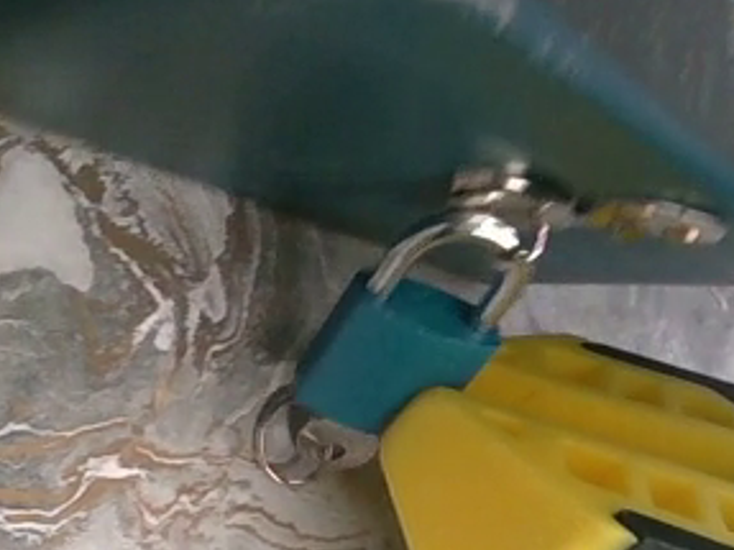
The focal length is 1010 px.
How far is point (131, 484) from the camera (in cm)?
15.1
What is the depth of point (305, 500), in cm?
18.3
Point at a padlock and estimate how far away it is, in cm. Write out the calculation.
Position in the image: (400, 338)
Edge pixels: (359, 274), (486, 359)
Size in pixels = √((486 − 359)² + (359 − 274)²) = 153 px
Physical size ≈ 2.4 cm
Distance = focal length × physical size / size in pixels = 1010 × 2.4 / 153 = 15.8 cm
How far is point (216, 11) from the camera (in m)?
0.077
